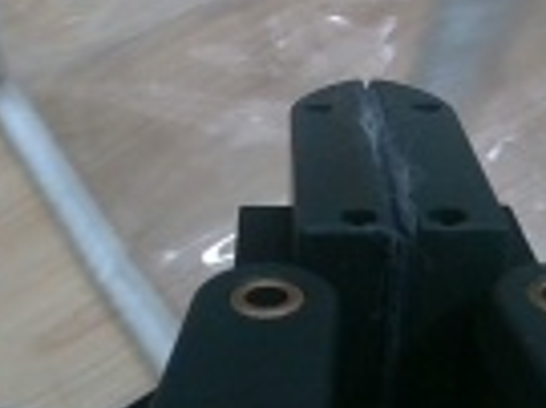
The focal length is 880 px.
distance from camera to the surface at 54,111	11.4 inches
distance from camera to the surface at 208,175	10.6 inches
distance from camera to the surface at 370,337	3.3 inches
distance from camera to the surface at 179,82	11.5 inches
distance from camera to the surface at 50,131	11.1 inches
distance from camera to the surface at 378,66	11.5 inches
